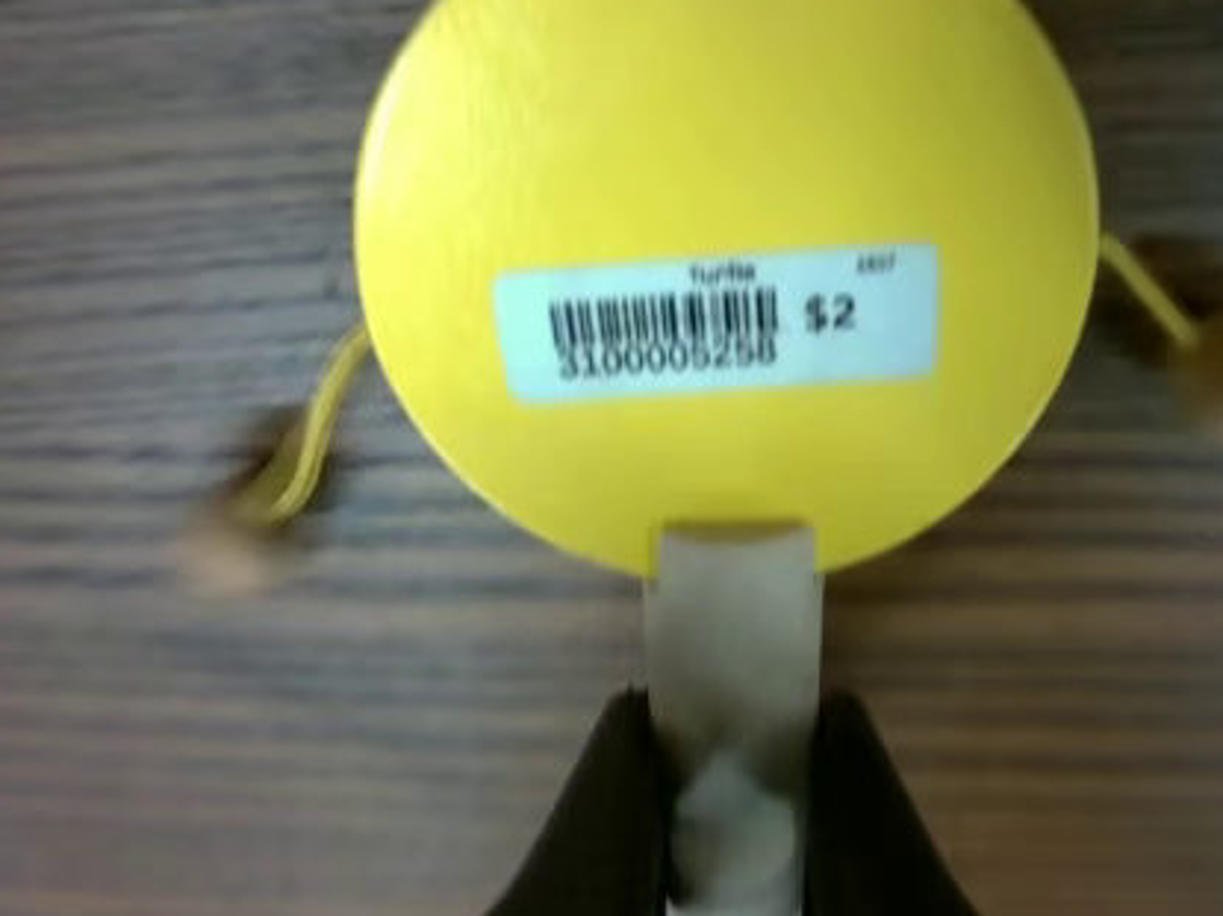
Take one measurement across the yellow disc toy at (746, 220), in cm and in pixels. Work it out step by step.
Physical span ≈ 4.9 cm
Edges: (355, 220), (1097, 220)
Span in the image = 1097 - 355 = 742 px
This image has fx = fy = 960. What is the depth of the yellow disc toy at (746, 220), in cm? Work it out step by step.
Distance = focal length · physical span / span in the image = 960 · 4.9 / 742 = 6.3 cm
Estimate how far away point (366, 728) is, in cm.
11.7
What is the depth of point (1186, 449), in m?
0.094
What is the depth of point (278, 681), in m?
0.111
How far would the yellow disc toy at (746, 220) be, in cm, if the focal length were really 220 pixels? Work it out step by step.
Distance = focal length · physical span / span in the image = 220 · 4.9 / 742 = 1.5 cm
